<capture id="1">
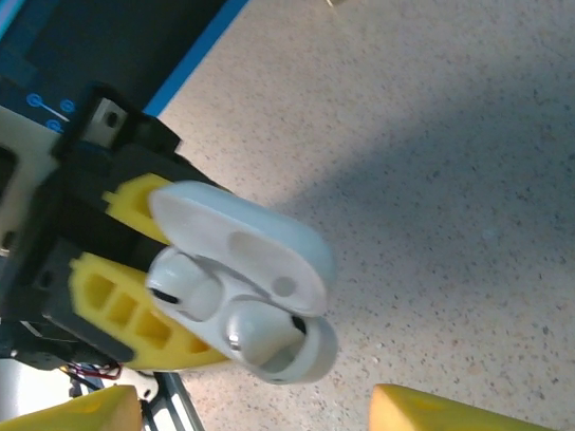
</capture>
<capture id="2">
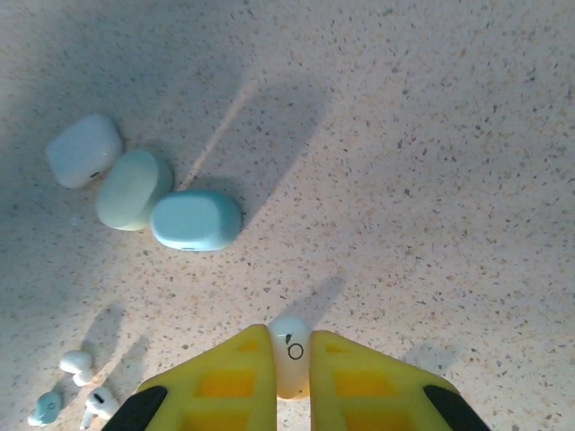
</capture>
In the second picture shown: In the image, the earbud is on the left.
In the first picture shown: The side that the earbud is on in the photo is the left.
